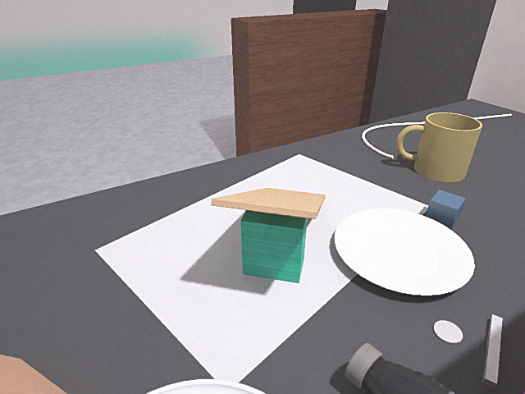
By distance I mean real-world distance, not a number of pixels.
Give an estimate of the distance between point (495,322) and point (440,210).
15.4 centimeters
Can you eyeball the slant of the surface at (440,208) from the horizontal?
89°
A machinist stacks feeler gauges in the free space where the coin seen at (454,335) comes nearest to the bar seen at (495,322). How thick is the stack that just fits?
1.9 centimeters
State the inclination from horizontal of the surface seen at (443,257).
29°
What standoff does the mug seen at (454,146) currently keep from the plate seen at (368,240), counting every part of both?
13.0 centimeters
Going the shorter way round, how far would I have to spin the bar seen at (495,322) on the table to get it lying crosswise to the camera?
58°
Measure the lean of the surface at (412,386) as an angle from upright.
70°
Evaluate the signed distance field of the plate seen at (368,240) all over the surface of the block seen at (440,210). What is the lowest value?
1.1 centimeters
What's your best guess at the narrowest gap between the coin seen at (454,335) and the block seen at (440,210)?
14.9 centimeters
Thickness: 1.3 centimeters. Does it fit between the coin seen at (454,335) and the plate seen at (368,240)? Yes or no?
yes
